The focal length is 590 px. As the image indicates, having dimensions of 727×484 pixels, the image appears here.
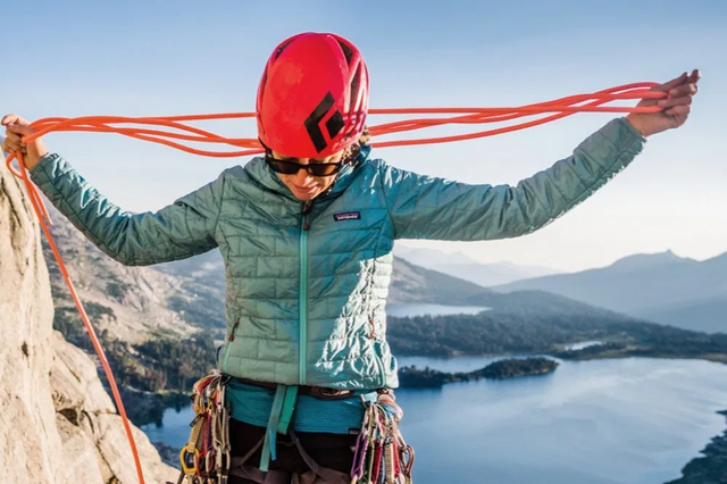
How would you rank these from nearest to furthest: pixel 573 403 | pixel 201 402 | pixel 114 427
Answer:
pixel 201 402 < pixel 114 427 < pixel 573 403

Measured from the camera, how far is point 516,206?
2225 millimetres

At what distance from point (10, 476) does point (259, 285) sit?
238 cm

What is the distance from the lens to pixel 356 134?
7.18 feet

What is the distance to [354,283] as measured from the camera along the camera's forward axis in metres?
2.26

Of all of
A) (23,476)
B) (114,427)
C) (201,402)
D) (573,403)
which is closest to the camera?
(201,402)

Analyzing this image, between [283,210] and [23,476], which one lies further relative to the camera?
[23,476]

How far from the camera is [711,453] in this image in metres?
46.3

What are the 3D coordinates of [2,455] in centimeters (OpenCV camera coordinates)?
(-212, 125, 346)

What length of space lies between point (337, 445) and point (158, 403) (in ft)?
149

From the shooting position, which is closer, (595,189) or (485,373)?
(595,189)

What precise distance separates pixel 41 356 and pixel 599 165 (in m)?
4.58

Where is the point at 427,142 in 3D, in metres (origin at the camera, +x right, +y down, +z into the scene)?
(0.31, -0.48, 2.85)

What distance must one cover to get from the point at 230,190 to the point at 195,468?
3.73ft

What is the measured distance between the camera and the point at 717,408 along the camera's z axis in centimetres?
5538

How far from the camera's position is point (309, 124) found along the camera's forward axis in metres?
2.05

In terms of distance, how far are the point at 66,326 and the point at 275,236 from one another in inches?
1856

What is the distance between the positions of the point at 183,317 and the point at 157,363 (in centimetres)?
1398

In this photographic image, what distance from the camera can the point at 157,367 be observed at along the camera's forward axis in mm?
48125

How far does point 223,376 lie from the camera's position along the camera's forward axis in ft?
8.00

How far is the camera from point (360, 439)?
2.29m

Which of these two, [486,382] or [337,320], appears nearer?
[337,320]

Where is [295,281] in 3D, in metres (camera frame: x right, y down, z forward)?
(-0.26, 0.15, 2.23)
